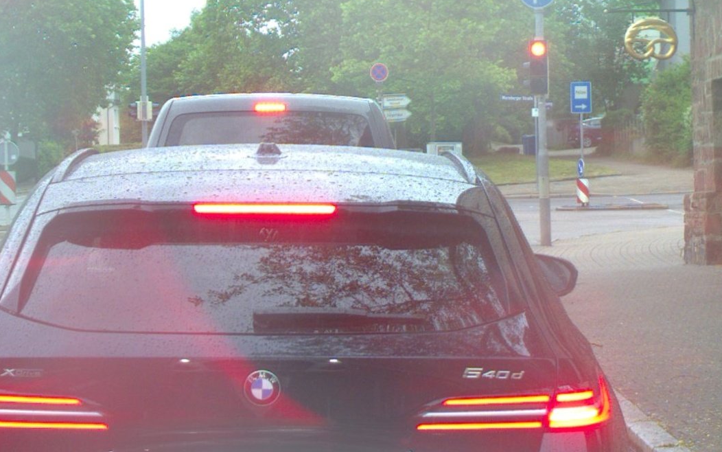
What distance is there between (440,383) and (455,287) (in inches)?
8.8

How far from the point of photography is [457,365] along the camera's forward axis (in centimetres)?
539

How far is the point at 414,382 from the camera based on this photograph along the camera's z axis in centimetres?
528

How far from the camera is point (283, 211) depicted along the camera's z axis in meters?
5.30

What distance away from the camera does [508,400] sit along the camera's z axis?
5.32m

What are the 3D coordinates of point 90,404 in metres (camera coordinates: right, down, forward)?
(-0.61, 0.40, 5.35)

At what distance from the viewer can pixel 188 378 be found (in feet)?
17.4

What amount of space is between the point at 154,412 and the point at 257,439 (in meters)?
0.24

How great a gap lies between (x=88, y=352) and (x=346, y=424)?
61cm

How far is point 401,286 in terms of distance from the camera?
5.34 meters

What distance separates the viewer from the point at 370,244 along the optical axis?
5.29 metres

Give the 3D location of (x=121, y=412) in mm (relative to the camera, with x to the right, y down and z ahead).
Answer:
(-544, 421, 5353)

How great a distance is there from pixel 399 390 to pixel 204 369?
0.44 meters

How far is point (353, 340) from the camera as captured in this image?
17.4 ft

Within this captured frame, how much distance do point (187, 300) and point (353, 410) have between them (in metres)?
0.45

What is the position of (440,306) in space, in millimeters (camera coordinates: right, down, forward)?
(179, 179, 5290)

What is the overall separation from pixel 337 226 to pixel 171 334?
1.54 feet

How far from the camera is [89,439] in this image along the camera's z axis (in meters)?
5.36
